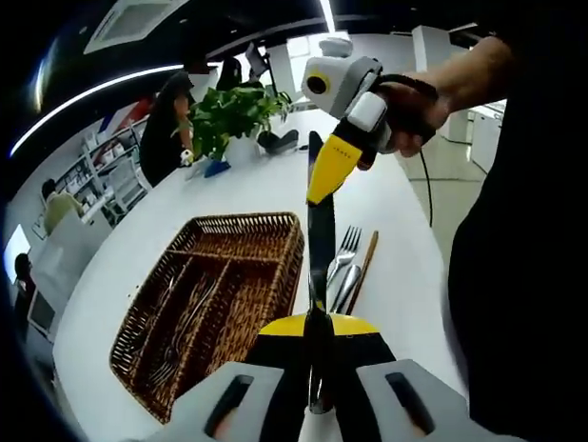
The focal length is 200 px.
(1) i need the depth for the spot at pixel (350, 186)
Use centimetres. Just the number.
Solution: 44.7
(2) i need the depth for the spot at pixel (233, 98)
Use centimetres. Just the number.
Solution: 53.0
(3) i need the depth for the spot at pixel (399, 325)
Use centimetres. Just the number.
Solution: 18.9
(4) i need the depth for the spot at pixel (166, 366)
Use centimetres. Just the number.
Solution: 18.6
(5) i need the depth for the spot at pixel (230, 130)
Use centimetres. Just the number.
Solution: 60.0
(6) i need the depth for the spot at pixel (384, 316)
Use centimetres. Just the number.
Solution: 20.4
